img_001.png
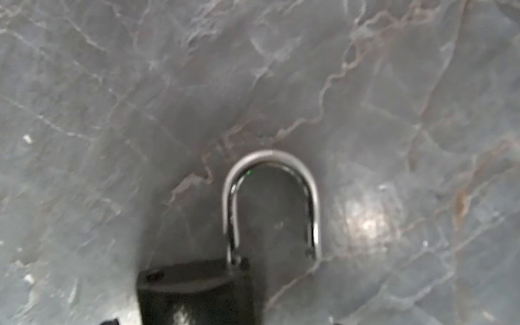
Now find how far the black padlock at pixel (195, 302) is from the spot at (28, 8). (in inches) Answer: Somewhere around 3.4 in.
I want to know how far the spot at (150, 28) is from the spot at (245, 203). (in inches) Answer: That's roughly 2.0 in.
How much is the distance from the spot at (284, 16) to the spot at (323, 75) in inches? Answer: It's about 0.7 in.
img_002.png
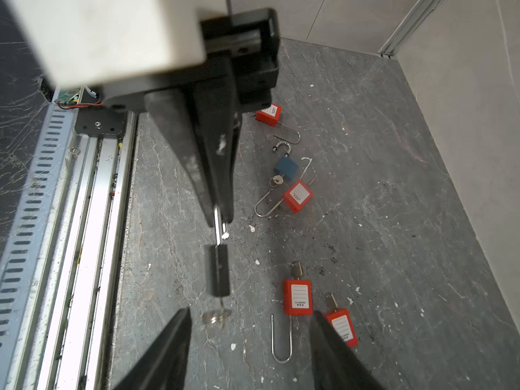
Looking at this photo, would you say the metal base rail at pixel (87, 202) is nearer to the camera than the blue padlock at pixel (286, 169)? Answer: yes
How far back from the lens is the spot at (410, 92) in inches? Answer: Estimated at 25.5 in.
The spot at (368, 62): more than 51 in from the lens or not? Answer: no
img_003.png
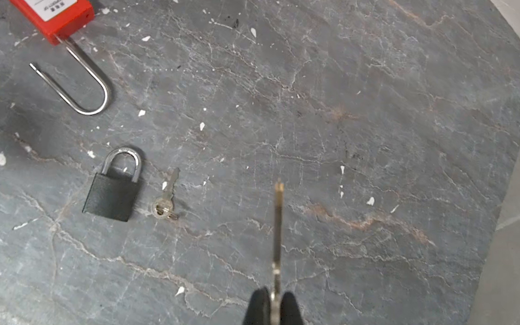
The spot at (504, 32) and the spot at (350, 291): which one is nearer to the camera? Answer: Should be the spot at (350, 291).
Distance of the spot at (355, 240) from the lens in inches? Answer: Somewhere near 12.9 in.
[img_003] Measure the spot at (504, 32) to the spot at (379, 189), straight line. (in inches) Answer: I get 14.0 in.
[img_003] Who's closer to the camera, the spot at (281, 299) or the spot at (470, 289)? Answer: the spot at (281, 299)
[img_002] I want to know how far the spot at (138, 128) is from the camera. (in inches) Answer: That's 15.2 in.
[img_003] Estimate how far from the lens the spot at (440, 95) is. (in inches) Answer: I'd say 15.4 in.
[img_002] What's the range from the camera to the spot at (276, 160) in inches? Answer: Estimated at 17.2 in.
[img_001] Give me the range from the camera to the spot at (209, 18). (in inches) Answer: 3.5 in from the camera.
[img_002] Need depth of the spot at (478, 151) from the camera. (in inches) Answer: I'd say 20.8 in.
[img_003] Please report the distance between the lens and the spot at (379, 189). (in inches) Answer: The spot at (379, 189) sits about 13.5 in away.
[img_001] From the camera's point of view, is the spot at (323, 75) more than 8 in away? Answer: no
